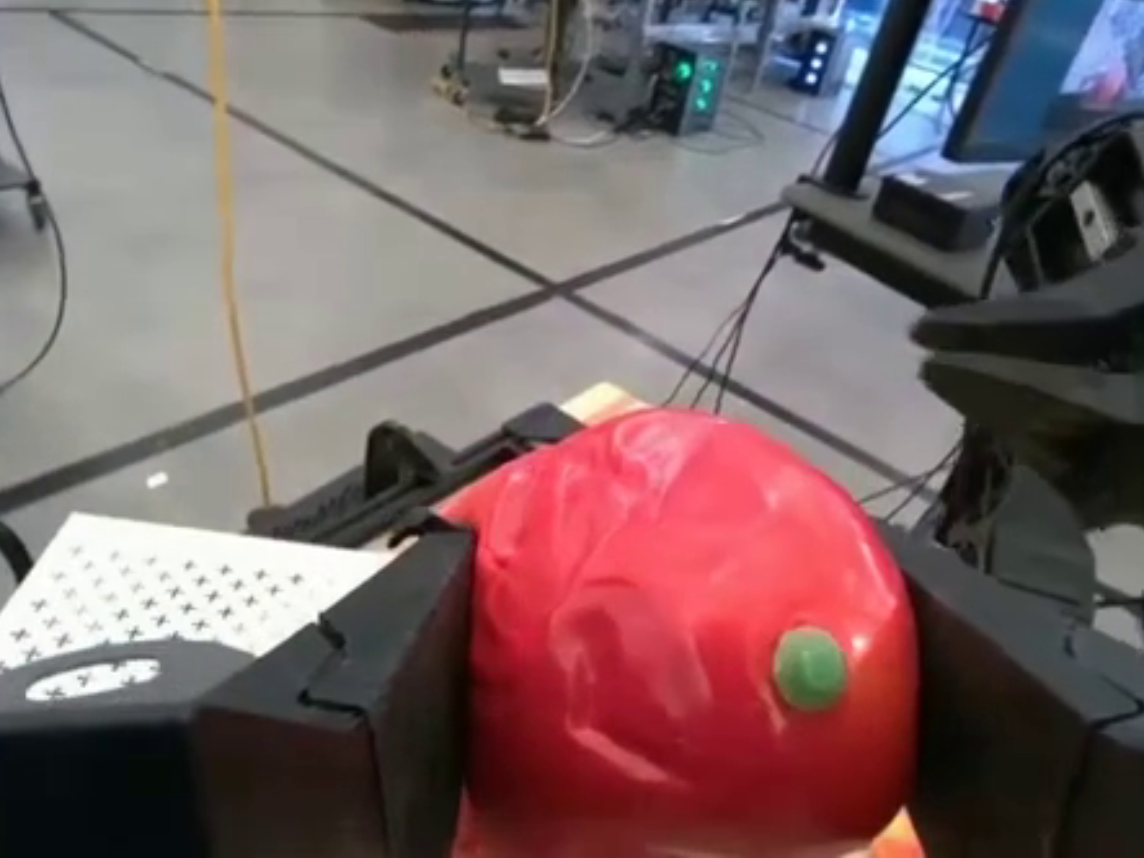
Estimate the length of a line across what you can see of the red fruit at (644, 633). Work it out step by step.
True span ≈ 4.5 cm
Endpoints: (471, 633), (915, 633)
Span in pixels = 915 - 471 = 444 px
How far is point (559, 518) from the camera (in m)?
0.088
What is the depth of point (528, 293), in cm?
286.6
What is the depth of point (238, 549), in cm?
38.7
